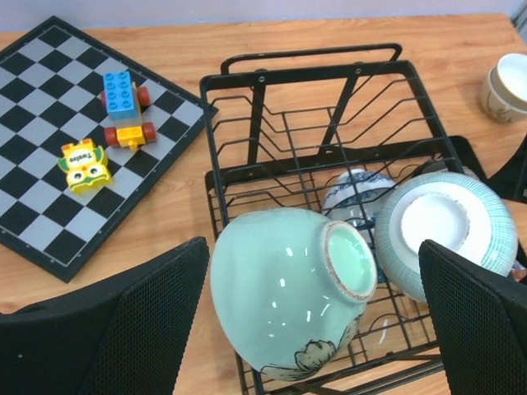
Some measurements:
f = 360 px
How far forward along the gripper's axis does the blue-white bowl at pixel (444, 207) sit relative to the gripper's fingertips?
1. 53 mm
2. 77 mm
2

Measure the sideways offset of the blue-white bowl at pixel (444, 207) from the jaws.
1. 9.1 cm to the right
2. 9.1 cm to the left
1

